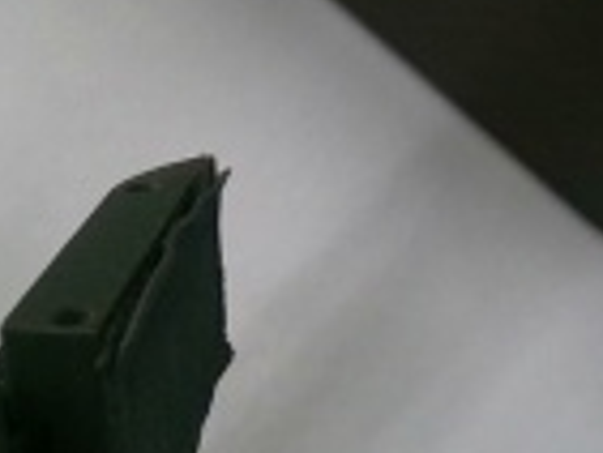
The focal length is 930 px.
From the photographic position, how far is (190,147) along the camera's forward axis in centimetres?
15.4

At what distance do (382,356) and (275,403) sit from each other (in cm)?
1.8

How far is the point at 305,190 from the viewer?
15.2cm

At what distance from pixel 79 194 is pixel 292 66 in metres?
0.041

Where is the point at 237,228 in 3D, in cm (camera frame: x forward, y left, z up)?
(15.0, 1.0, 0.0)

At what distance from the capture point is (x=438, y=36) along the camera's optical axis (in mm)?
144

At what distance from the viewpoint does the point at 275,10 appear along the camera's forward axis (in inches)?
6.38

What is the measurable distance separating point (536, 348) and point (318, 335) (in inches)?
1.35

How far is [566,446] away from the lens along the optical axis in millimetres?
140

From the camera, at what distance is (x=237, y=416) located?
0.464 feet

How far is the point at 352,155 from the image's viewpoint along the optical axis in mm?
154

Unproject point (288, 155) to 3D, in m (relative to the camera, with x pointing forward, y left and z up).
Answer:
(0.154, 0.002, 0.012)

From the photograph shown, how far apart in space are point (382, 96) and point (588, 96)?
0.137ft

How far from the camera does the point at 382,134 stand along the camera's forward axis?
15.5cm

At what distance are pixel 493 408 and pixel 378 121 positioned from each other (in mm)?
50

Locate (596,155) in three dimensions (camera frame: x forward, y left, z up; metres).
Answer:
(0.134, -0.044, 0.011)

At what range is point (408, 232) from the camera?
15.0 centimetres
